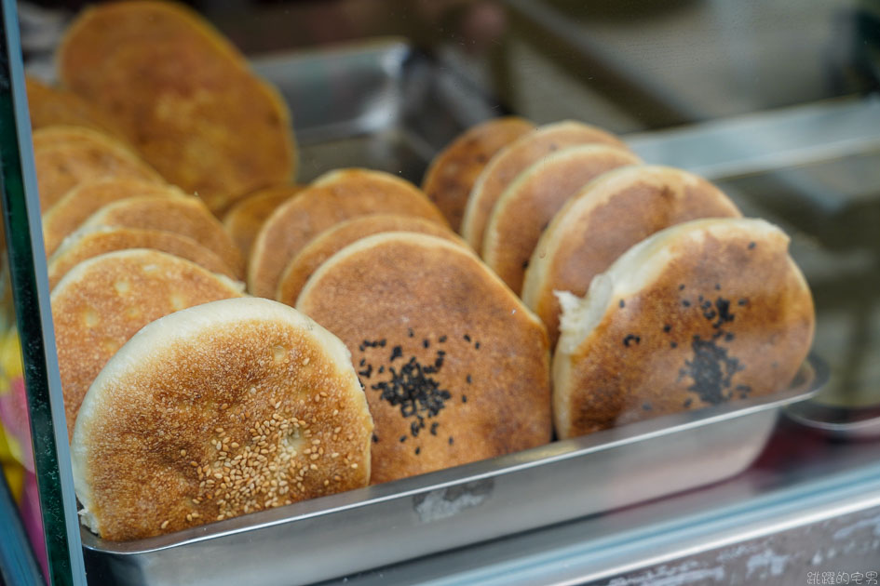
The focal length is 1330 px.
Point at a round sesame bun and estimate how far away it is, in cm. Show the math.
Location: (219, 420)
Edges: (74, 468), (356, 376)
Size in the image = sqrt((356 - 74)^2 + (468 - 376)^2) = 297 px
Actual size: about 10.5 cm
Depth = focal length * actual size / size in the image = 1330 * 10.5 / 297 = 47.0 cm
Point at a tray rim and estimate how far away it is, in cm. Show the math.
Location: (471, 469)
Edges: (86, 547), (823, 385)
Size in the image = sqrt((823 - 86)^2 + (547 - 385)^2) = 755 px
Actual size: about 28.4 cm
Depth = focal length * actual size / size in the image = 1330 * 28.4 / 755 = 50.0 cm
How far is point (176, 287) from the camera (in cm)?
50.6
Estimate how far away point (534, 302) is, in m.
0.56
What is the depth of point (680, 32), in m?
0.56
